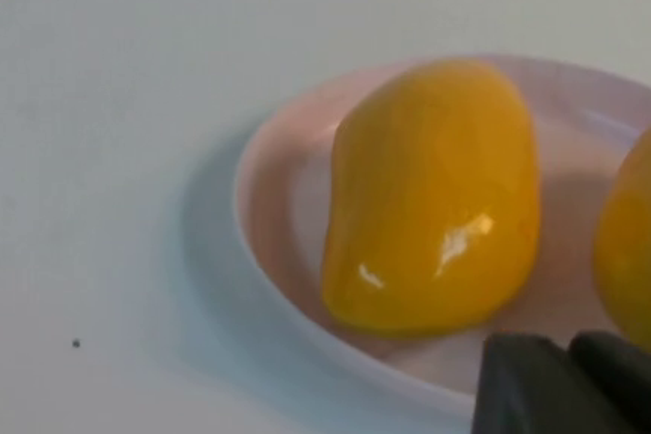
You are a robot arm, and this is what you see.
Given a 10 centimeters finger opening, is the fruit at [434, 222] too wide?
No.
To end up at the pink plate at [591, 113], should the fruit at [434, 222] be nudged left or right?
Right.
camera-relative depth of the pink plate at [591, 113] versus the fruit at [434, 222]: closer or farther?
Farther.
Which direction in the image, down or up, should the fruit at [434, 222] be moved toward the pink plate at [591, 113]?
Up.
